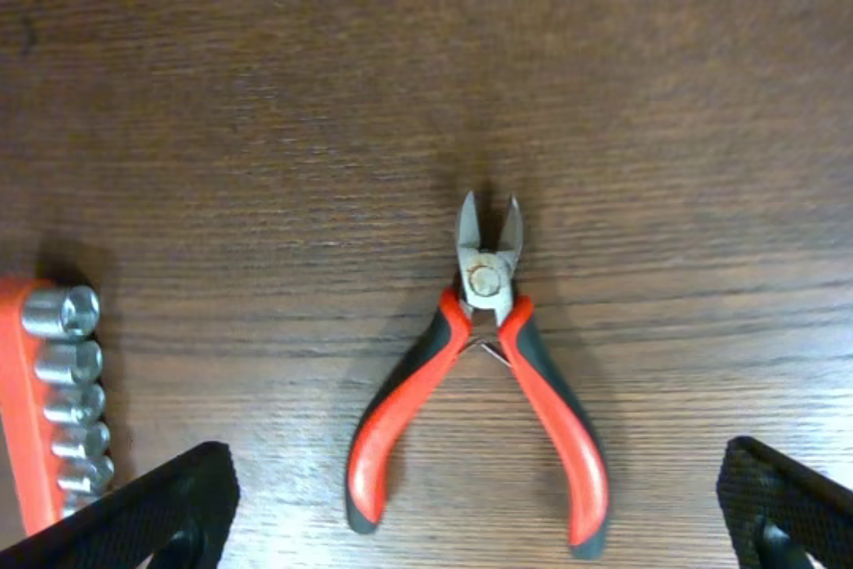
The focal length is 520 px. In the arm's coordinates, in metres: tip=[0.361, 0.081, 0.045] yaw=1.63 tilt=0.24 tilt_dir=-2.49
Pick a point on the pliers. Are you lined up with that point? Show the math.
Pliers: at (482, 291)
Spot straight below the gripper: (501, 362)
Offset right in the image: about -0.005 m
Offset up in the image: about 0.021 m
Image right, in the arm's axes = (cos(yaw), sin(yaw)) = (cos(1.63), sin(1.63)) = (-0.059, 0.998)
Image up, in the arm's axes = (-sin(yaw), cos(yaw)) = (-0.998, -0.059)
Move = offset right * image right + offset up * image up = -0.005 * (-0.059, 0.998) + 0.021 * (-0.998, -0.059) = (-0.021, -0.006) m
New position = tip + move = (0.361, 0.081) + (-0.021, -0.006) = (0.340, 0.075) m
Length of the move = sqrt((-0.021)^2 + (-0.006)^2) = 0.022 m
Lined up (within 0.02 m)? 0.022 >= 0.02, so no
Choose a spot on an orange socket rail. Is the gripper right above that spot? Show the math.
Orange socket rail: at (11, 346)
Spot straight below the gripper: (501, 362)
Offset right in the image: about -0.135 m
Offset up in the image: about 0.002 m
Image right, in the arm's axes = (cos(yaw), sin(yaw)) = (cos(1.63), sin(1.63)) = (-0.059, 0.998)
Image up, in the arm's axes = (-sin(yaw), cos(yaw)) = (-0.998, -0.059)
Move = offset right * image right + offset up * image up = -0.135 * (-0.059, 0.998) + 0.002 * (-0.998, -0.059) = (0.006, -0.135) m
New position = tip + move = (0.361, 0.081) + (0.006, -0.135) = (0.367, -0.054) m
Length of the move = sqrt(0.006^2 + (-0.135)^2) = 0.135 m
Lined up (within 0.02 m)? 0.135 >= 0.02, so no
